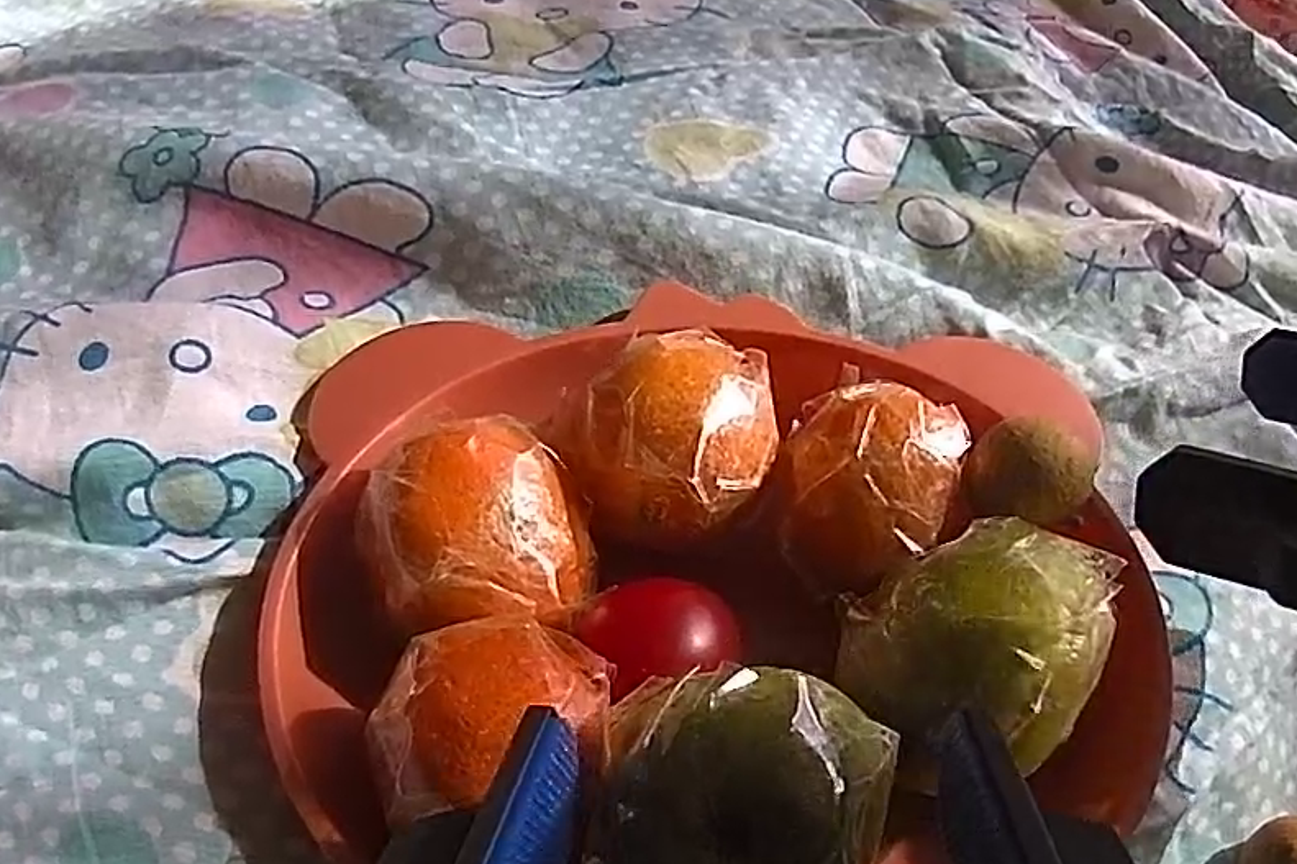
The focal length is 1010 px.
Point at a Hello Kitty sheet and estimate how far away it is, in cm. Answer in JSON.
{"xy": [15, 235], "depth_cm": 18.3}
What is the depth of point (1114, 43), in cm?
37.5
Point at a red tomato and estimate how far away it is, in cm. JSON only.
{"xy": [659, 630], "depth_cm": 16.5}
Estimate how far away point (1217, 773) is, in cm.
18.6
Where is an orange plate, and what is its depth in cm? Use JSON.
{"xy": [295, 661], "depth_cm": 15.1}
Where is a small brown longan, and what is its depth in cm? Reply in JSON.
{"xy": [1027, 466], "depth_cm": 17.7}
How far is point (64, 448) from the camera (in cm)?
15.6
